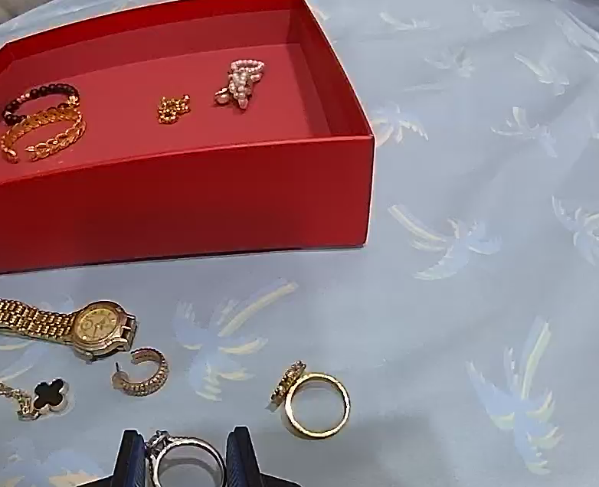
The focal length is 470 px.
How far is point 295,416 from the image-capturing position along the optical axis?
137 millimetres

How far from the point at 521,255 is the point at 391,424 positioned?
99 mm

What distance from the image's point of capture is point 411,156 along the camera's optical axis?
0.787 ft

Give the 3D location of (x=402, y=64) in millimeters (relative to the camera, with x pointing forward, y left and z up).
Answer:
(317, -77, 127)

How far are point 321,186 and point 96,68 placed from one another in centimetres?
27.7

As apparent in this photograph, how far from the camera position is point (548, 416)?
0.135 meters

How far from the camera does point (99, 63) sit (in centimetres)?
34.7

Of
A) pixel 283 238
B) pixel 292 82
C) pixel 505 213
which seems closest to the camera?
pixel 283 238

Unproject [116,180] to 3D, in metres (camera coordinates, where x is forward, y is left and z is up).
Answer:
(0.158, 0.063, 0.024)

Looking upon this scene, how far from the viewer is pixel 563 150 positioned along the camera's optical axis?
0.252 meters

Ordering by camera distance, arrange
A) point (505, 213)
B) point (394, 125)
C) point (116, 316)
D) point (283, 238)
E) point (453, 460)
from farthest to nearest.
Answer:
point (394, 125), point (505, 213), point (283, 238), point (116, 316), point (453, 460)

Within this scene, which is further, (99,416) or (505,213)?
(505,213)

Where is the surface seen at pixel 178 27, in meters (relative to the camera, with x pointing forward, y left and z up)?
(0.340, 0.084, 0.173)

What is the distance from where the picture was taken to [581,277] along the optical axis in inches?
7.11

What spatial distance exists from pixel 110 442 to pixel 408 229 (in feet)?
0.469

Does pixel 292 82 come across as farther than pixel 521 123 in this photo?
Yes

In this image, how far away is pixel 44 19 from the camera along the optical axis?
0.457 m

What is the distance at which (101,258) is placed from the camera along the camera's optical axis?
18.4 cm

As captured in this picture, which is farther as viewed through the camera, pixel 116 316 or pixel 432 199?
pixel 432 199

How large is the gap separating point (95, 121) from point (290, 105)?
126mm

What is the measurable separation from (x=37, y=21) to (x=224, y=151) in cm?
47.4

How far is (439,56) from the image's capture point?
32.4 centimetres

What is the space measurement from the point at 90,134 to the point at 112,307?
0.156 meters
